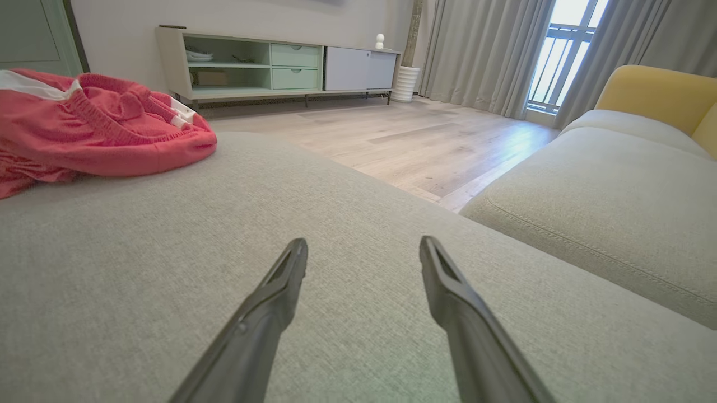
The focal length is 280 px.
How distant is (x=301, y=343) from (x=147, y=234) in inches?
6.31

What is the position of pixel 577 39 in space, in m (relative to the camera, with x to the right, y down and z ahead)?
(2.195, -1.853, 2.649)

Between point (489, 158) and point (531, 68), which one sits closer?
point (489, 158)

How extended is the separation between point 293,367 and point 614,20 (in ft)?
12.168

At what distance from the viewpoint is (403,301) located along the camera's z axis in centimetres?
17.6

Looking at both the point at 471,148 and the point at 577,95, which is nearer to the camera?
the point at 471,148

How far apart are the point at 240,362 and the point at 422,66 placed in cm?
416.1

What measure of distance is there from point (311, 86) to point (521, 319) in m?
2.338

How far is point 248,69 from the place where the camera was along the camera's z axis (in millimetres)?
1995

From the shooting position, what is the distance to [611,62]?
242.0 cm

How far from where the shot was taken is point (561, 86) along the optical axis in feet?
9.363

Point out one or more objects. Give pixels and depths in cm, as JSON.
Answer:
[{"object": "pale sideboard", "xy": [269, 67], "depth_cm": 186.4}]

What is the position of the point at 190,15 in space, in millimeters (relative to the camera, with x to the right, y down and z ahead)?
(-1073, -1332, 1705)

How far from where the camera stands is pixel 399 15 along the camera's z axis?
9.529 feet

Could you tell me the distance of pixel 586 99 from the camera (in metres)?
2.646

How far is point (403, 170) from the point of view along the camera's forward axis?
4.648ft

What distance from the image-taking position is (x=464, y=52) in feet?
10.628

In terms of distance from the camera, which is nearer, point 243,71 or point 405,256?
point 405,256
